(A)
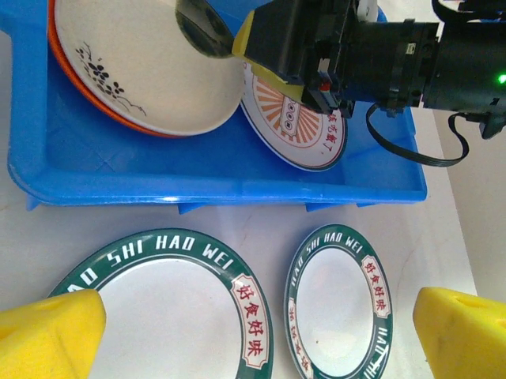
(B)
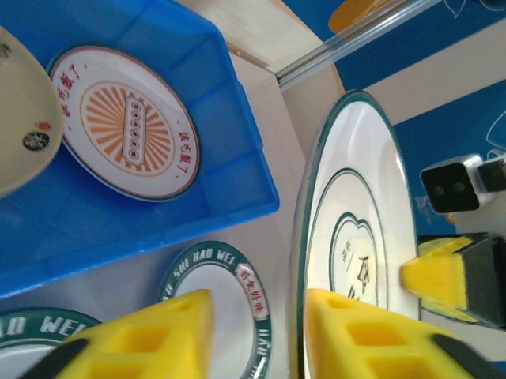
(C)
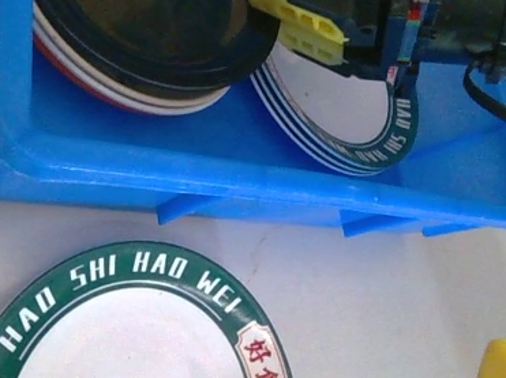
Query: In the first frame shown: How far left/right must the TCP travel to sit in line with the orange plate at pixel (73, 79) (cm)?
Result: Left 11.6 cm.
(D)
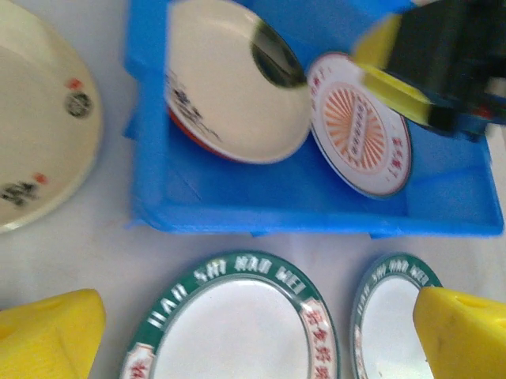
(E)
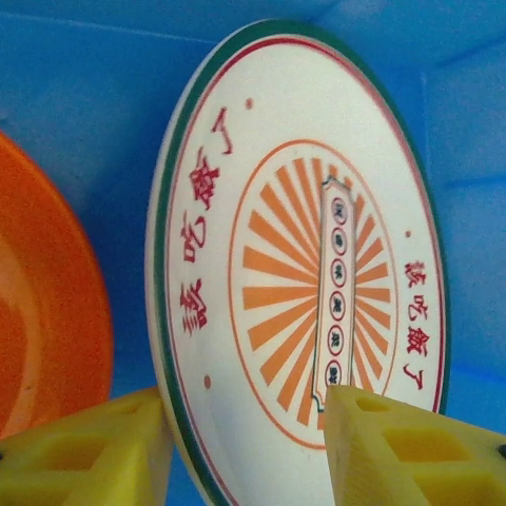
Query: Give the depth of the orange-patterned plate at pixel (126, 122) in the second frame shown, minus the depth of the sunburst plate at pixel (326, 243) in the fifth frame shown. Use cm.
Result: 18.2 cm.
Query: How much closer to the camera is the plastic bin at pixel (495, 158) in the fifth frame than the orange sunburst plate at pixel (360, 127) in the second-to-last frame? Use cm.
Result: 18.1 cm.
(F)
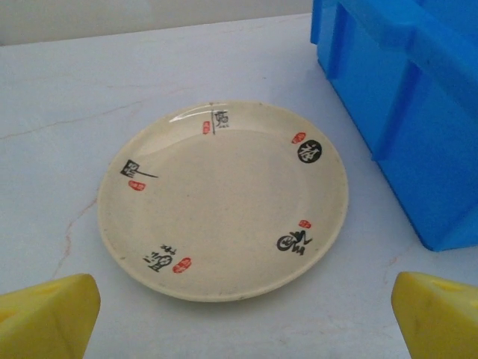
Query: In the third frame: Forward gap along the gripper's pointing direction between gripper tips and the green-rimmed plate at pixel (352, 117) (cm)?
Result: 30.1 cm.
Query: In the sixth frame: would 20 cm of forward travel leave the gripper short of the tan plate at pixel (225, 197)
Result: Nope.
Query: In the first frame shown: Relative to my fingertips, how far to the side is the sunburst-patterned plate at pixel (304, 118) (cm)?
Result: Right 5.7 cm.
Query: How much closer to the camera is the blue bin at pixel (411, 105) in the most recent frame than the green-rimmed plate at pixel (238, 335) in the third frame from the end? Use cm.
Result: 9.1 cm.
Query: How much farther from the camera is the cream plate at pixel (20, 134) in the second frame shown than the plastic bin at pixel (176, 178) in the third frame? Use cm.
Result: 3.2 cm.
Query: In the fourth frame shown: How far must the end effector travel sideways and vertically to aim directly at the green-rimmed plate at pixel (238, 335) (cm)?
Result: Left 1.4 cm and down 13.0 cm.
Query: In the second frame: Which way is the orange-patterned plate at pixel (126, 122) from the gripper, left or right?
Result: Left.
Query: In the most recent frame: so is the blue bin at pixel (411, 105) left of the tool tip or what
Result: Nope.
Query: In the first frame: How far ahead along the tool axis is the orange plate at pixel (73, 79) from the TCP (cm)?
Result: 13.5 cm.
